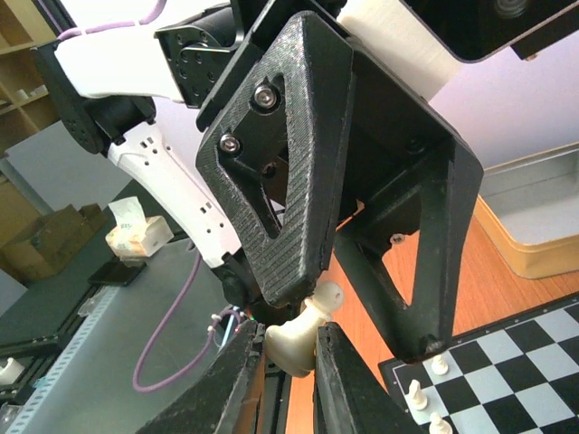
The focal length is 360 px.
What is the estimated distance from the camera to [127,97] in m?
0.41

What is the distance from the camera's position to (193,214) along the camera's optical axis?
43.5 cm

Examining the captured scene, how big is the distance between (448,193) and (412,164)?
2.7 centimetres

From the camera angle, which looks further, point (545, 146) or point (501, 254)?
point (545, 146)

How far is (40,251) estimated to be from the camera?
297.0cm

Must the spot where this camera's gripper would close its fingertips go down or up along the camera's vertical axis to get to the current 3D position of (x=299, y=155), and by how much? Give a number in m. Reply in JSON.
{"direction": "up", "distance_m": 0.047}

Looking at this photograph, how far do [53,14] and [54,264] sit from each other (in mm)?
3021

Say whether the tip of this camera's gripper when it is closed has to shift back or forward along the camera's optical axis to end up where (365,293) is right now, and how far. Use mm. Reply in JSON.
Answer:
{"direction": "forward", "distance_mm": 29}

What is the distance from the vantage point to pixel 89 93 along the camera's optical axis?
365mm

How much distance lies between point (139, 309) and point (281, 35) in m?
0.71

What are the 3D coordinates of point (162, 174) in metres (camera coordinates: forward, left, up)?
(0.426, 0.153, 0.050)

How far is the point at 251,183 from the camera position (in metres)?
0.12

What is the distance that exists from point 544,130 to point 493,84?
133 mm

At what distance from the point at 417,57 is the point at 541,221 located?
1.679 ft

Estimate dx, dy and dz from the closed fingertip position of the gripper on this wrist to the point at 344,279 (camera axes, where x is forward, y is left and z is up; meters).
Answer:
(0.456, -0.084, -0.068)

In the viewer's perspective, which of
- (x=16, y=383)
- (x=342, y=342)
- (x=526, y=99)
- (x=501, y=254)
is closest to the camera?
(x=342, y=342)

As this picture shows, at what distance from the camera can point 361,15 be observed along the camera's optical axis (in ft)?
0.38

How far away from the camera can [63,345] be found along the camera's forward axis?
693 millimetres

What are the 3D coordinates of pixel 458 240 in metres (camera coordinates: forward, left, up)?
(0.107, -0.051, -0.008)

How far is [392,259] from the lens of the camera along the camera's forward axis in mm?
547

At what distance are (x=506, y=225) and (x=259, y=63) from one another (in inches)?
21.66

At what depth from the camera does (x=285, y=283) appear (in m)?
0.08

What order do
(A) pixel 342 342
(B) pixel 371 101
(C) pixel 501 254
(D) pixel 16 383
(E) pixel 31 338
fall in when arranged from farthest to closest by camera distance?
1. (E) pixel 31 338
2. (D) pixel 16 383
3. (C) pixel 501 254
4. (B) pixel 371 101
5. (A) pixel 342 342

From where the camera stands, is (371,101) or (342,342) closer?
(342,342)

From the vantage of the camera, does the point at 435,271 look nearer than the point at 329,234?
No

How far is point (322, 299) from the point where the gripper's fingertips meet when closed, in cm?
1.3

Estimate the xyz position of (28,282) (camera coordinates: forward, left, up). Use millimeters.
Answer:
(3129, 2330, -601)
